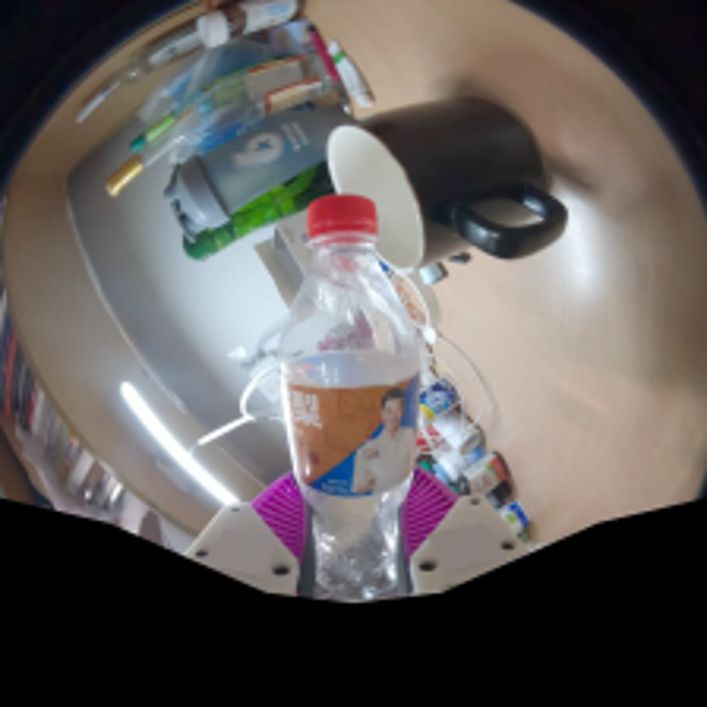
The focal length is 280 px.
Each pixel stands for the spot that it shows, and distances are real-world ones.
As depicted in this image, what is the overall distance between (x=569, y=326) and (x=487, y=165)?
131mm

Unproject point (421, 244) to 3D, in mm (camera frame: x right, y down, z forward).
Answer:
(31, -50, 119)

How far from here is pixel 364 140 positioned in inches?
4.10

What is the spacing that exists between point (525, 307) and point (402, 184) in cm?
15.6

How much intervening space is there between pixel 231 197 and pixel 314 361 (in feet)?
0.826

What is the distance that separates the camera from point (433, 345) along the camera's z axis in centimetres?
43.8

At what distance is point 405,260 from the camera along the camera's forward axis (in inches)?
5.46

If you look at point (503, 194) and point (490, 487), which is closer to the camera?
point (503, 194)

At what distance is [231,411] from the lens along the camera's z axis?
630mm

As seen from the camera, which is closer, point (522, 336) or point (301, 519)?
point (301, 519)

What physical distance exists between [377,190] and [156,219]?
0.554 meters

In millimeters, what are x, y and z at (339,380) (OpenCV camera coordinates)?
(-5, 8, 81)

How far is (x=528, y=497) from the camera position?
0.339 metres

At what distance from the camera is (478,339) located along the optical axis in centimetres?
29.8

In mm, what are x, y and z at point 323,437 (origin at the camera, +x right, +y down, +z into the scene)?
(-10, 27, 86)

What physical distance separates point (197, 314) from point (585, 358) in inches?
25.31

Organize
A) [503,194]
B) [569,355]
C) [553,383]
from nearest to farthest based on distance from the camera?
1. [503,194]
2. [569,355]
3. [553,383]

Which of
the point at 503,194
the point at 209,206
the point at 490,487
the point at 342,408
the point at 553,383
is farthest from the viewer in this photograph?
the point at 490,487

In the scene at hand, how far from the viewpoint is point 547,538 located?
1.013ft

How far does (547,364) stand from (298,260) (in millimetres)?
298

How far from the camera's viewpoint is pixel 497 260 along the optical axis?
0.653 ft

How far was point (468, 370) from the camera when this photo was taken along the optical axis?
0.364 m

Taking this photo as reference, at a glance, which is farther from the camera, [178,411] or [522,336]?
[178,411]
